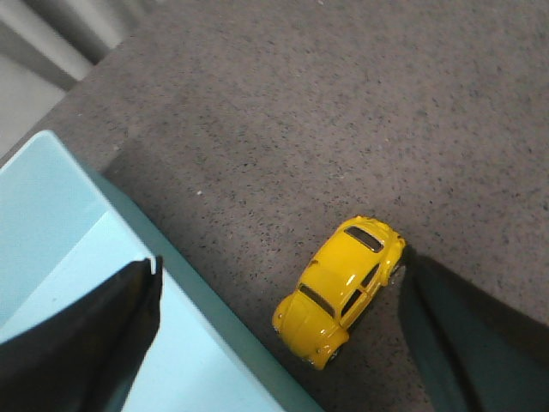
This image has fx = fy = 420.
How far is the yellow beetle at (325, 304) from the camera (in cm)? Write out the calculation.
Actual size: about 10.3 cm
Endpoints: (292, 351), (384, 223)
Apparent size = sqrt((384 - 292)^2 + (351 - 223)^2) = 158 px
Depth = focal length * actual size / apparent size = 420 * 10.3 / 158 = 27.4 cm
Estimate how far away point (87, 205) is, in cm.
38.2
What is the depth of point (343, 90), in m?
0.369
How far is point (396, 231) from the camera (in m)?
0.299
